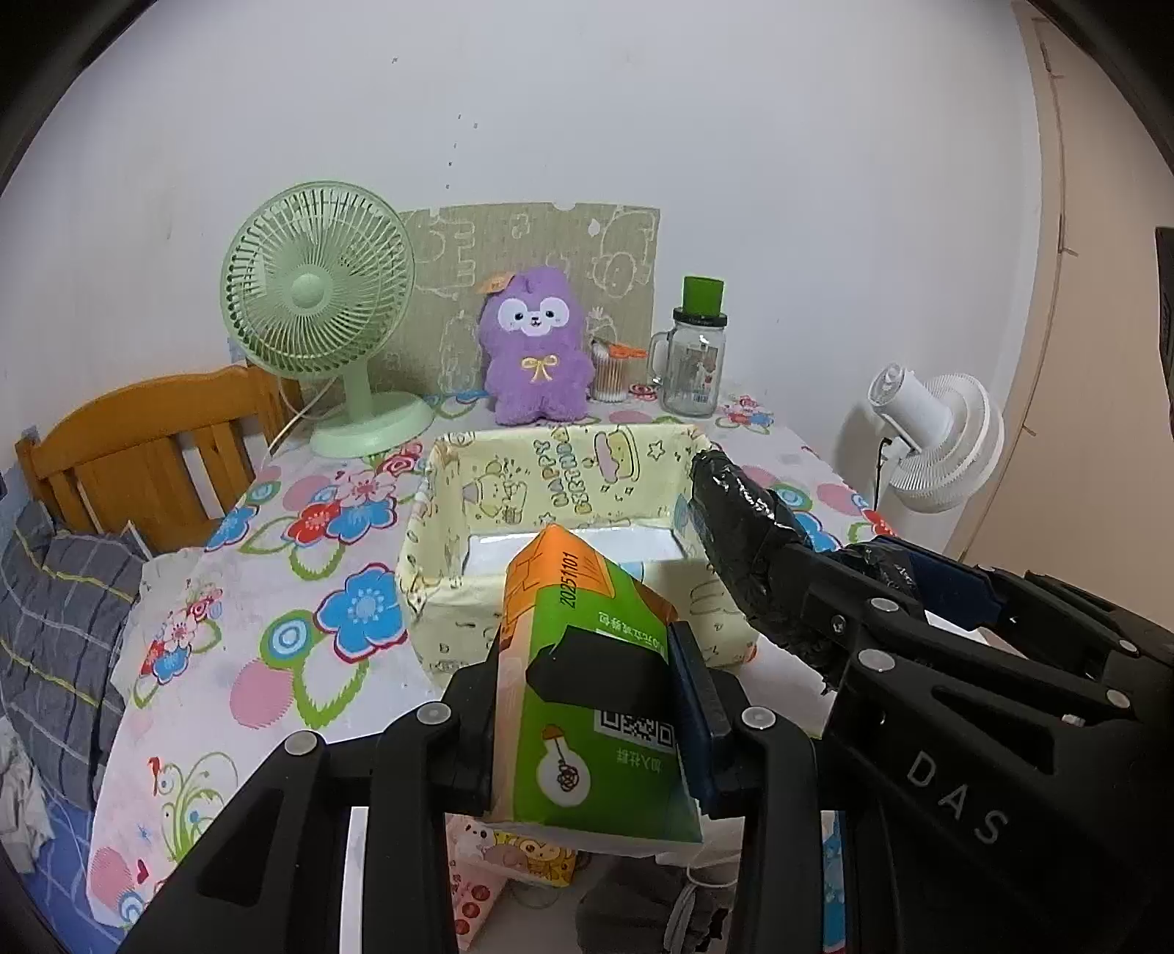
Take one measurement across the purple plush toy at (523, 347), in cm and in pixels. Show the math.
Actual size ≈ 12.1 cm
Endpoints: (486, 352), (581, 340)
Size in the image = √((581 − 486)² + (352 − 340)²) = 96 px
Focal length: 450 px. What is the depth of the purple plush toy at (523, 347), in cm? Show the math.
Depth = focal length × actual size / size in the image = 450 × 12.1 / 96 = 56.7 cm
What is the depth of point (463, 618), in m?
0.20
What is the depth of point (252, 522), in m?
0.37
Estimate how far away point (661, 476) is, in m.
0.35
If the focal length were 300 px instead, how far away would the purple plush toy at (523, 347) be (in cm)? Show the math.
Depth = focal length × actual size / size in the image = 300 × 12.1 / 96 = 37.8 cm
